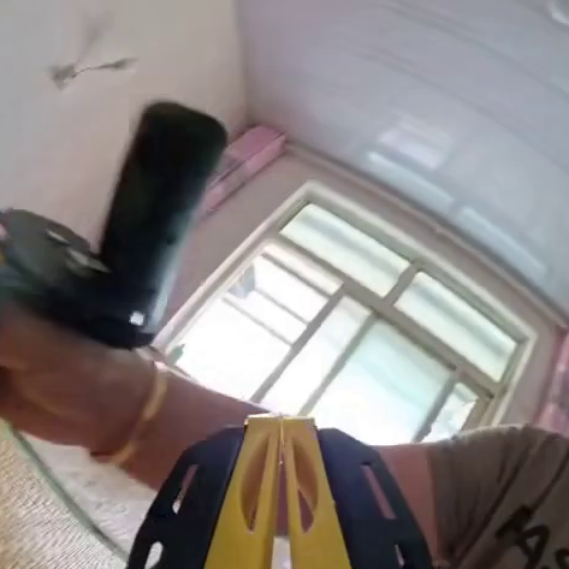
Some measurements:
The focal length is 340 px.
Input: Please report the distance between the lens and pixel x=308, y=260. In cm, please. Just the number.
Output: 301.1
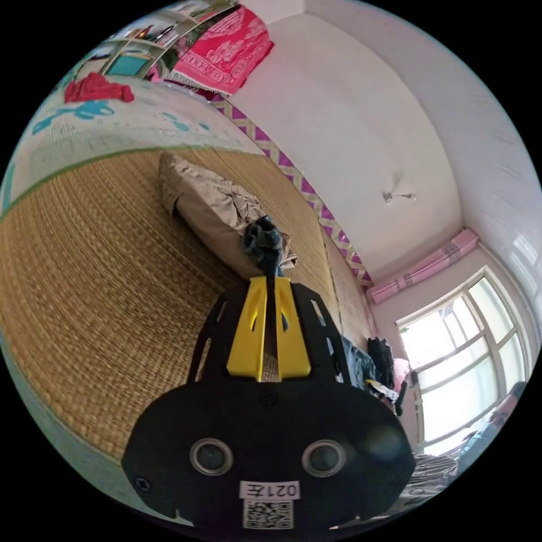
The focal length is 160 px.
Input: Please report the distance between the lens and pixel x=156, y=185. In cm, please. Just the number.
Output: 34.1
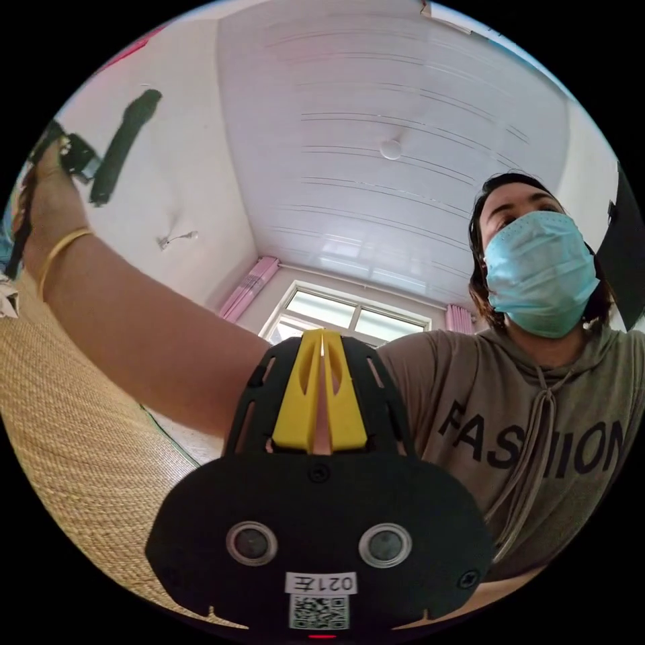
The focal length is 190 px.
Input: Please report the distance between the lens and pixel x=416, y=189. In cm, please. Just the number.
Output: 174.3
